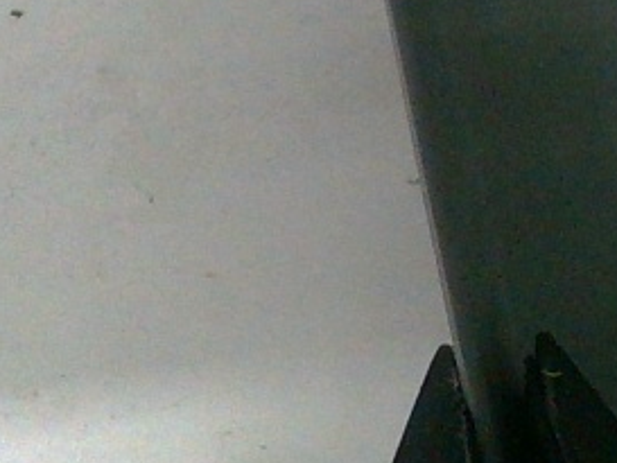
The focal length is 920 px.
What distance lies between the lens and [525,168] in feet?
0.377

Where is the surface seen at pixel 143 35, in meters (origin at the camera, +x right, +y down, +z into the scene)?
(-0.039, -0.047, 0.221)

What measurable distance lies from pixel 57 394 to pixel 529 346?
105 millimetres

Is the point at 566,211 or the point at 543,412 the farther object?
the point at 566,211

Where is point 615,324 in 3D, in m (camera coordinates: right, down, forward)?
(0.036, 0.011, 0.104)

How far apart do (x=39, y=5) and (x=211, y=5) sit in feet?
0.136

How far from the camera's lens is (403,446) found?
81mm

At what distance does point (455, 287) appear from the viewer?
0.365ft

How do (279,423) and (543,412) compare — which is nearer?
(543,412)

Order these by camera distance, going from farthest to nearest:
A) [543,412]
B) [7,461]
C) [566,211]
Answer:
[7,461], [566,211], [543,412]

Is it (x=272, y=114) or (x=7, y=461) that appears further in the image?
(x=272, y=114)

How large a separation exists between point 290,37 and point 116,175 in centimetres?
5.3

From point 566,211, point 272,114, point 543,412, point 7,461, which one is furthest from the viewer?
point 272,114

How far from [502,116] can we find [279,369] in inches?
3.13

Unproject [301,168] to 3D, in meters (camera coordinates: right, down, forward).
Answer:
(-0.001, -0.014, 0.201)

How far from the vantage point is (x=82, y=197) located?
0.656 feet

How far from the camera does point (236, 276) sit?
0.619 ft

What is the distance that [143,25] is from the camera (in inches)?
8.75

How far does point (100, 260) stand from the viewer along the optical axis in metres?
0.192

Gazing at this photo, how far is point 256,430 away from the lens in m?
0.173

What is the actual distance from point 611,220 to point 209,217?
0.339 feet

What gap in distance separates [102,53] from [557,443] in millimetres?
167

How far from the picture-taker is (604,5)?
124 mm
